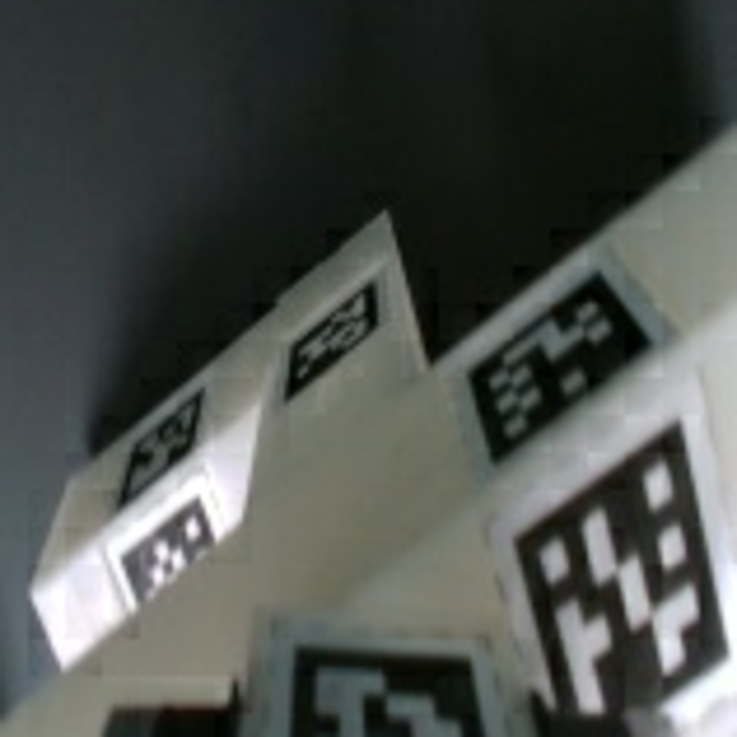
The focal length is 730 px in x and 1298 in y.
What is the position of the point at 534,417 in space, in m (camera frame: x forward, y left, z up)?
(0.094, -0.021, -0.003)

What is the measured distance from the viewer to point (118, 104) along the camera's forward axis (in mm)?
173

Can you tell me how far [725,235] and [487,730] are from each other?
52 millimetres

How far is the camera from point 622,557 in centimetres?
9.0

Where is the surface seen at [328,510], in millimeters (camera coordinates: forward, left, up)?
(106, 6, -12)

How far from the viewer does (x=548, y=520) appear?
0.09 m

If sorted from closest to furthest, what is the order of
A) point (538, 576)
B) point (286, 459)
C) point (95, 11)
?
point (538, 576) < point (286, 459) < point (95, 11)

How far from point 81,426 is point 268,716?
0.13m

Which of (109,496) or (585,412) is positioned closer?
(585,412)

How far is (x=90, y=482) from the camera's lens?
177 millimetres

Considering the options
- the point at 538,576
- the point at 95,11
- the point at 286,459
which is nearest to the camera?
the point at 538,576

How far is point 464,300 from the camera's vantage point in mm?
183

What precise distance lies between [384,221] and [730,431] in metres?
0.09

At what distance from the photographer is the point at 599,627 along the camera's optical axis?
90mm

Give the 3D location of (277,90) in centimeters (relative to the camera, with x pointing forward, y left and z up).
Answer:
(17.3, 2.1, 3.7)

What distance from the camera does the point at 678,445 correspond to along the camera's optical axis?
0.290 ft

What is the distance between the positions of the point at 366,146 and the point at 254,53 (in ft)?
0.10

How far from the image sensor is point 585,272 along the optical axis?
4.33 inches

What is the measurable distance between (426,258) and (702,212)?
0.273ft

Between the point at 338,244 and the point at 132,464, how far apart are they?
0.06 meters

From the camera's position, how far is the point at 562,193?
0.584 ft

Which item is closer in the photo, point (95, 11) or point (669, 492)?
point (669, 492)

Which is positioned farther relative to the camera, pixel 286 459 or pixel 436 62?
pixel 436 62
